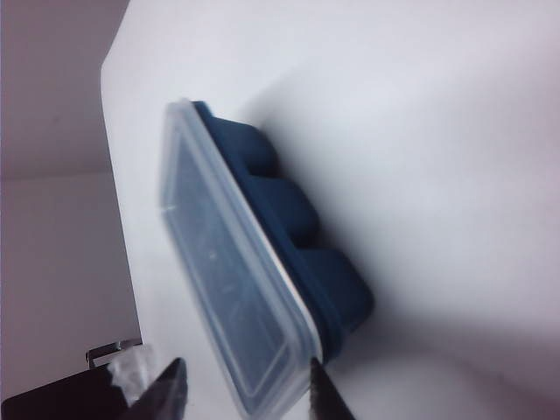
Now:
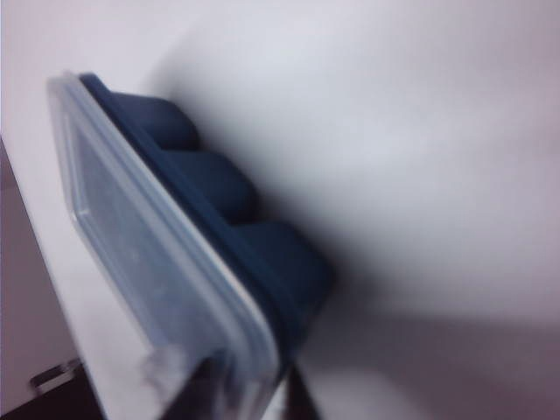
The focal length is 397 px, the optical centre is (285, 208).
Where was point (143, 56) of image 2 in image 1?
[244, 89]
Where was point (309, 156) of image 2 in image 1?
[371, 195]
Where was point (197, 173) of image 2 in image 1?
[275, 195]
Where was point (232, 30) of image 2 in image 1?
[322, 82]
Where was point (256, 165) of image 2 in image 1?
[325, 195]
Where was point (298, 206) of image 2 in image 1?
[355, 235]
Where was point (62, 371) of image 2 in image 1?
[116, 349]
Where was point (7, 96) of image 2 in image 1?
[119, 99]
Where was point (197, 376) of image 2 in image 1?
on the gripper
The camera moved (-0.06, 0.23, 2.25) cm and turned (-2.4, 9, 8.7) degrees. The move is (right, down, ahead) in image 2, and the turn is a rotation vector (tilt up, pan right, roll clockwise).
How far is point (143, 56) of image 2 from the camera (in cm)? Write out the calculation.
In image 1: (244, 89)
Lens distortion: small
Without the rotation = (244, 89) rotated by (2.4, -9, -8.7) degrees = (159, 79)
Disparity in y = 79 - 56 = 23 px
Pixels from centre = 79 - 208 = -129 px
Depth = (focal length * move down - pixels from centre * move ahead) / disparity = (397 * 0.23 - (-129) * 2.25) / 23 = (91.31 - (-290.25)) / 23 = 381.56 / 23 = 16.6 cm
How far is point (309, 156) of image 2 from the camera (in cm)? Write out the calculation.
In image 1: (371, 195)
Lens distortion: small
Without the rotation = (371, 195) rotated by (2.4, -9, -8.7) degrees = (304, 171)
Disparity in y = 171 - 156 = 15 px
Pixels from centre = 171 - 208 = -37 px
Depth = (focal length * move down - pixels from centre * move ahead) / disparity = (397 * 0.23 - (-37) * 2.25) / 15 = (91.31 - (-83.25)) / 15 = 174.56 / 15 = 11.6 cm
